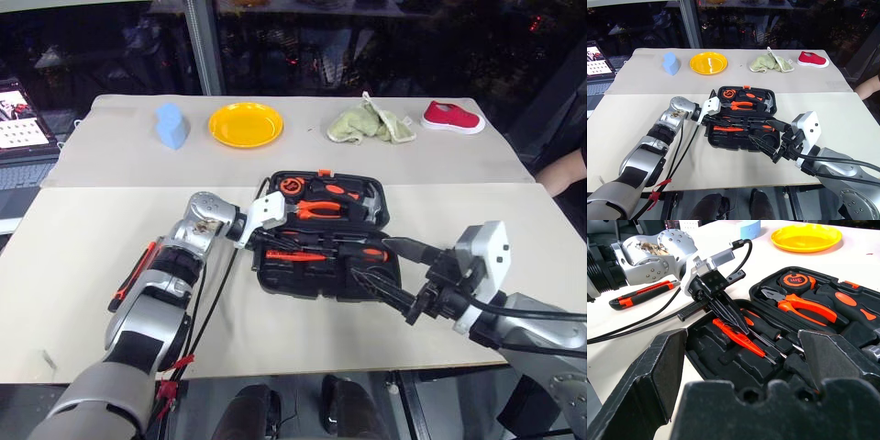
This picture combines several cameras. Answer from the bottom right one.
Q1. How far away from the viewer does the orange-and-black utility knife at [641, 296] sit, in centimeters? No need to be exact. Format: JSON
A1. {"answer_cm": 38}

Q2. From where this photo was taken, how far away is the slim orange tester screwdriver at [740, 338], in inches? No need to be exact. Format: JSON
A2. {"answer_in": 10}

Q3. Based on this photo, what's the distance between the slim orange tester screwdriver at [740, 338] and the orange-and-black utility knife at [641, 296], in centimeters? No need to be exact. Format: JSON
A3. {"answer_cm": 25}

